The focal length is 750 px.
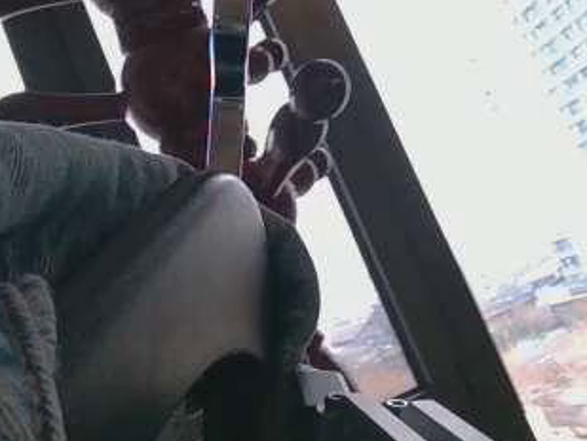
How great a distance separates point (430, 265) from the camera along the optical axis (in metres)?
1.613

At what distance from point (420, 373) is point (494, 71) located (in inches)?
27.80

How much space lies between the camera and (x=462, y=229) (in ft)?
5.487

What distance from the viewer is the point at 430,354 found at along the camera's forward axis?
1582mm

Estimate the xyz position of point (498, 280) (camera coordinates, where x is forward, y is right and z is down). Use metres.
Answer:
(1.673, 0.443, 0.131)

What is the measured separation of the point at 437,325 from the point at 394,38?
648 millimetres

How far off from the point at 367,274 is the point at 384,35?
546 mm

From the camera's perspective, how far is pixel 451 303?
1609mm

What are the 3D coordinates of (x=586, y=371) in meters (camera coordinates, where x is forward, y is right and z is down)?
(1.686, 0.633, 0.330)

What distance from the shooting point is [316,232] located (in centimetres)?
160.3

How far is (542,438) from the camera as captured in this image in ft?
5.333

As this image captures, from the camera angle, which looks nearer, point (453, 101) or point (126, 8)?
point (126, 8)

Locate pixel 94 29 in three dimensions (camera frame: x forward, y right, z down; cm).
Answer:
(152.4, -42.1, -40.4)

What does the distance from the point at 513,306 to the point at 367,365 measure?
355mm

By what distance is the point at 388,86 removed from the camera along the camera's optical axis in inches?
66.43

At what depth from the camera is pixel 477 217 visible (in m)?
1.683

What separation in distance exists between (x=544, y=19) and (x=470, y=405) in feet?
2.957

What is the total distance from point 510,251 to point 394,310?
30.6cm

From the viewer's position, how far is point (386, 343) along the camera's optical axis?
160.3cm
